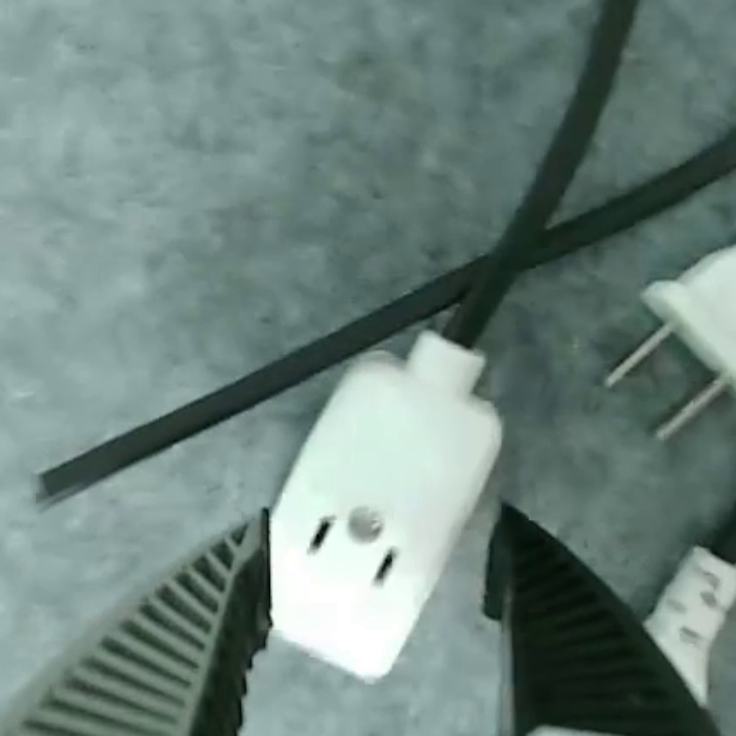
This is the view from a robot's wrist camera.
narrower than 6 centimetres, the white rectangular plastic outlet socket? -> yep
longest dimension the white rectangular plastic outlet socket
Answer in centimeters. Just the number. -> 6.4
